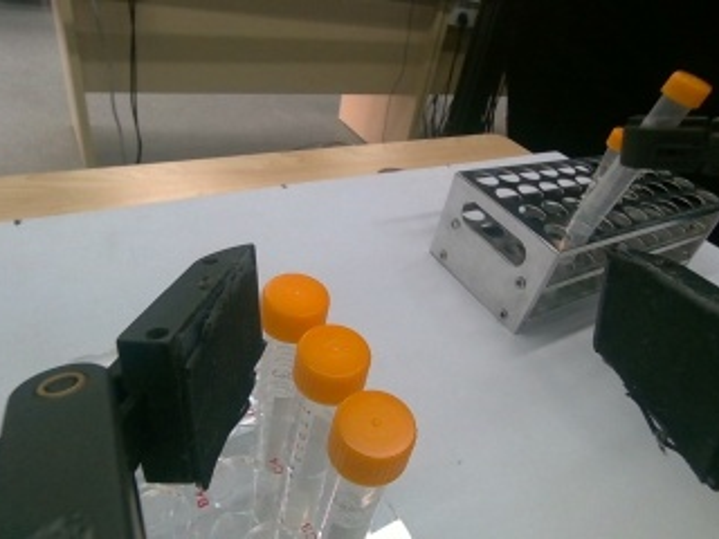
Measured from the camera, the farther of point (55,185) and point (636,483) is point (55,185).
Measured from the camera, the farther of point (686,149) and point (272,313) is point (686,149).
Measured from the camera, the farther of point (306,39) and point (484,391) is point (306,39).
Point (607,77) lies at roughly 1175 mm from the camera.
